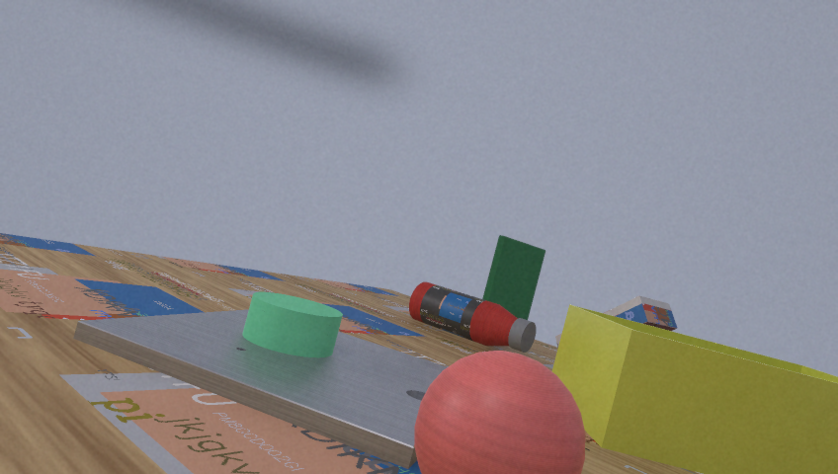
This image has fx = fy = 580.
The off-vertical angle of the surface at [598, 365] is 0 deg.
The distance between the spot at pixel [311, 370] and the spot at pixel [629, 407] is 6.7 inches.
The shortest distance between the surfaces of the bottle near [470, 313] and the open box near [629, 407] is 4.2 inches.
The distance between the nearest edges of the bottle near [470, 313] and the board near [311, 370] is 6.9 inches.
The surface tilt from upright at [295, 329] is 0 deg.
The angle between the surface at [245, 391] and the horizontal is 89 deg.
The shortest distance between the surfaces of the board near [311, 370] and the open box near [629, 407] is 2.2 inches.
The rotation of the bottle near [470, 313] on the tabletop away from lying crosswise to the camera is 37 deg.
